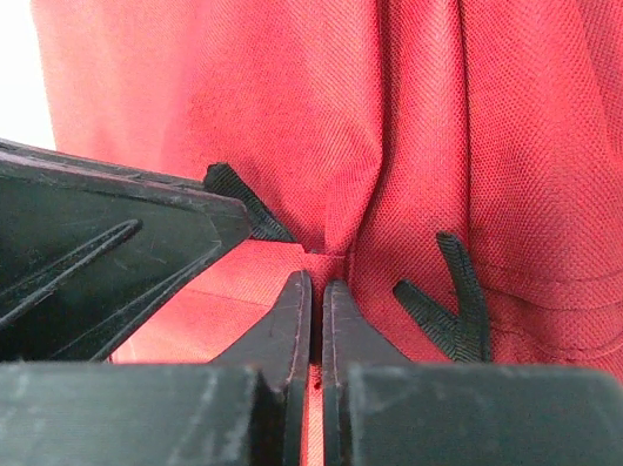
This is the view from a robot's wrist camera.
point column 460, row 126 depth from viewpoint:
12.3 cm
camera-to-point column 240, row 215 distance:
14.3 cm
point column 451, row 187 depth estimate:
12.5 cm
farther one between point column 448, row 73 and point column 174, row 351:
point column 174, row 351
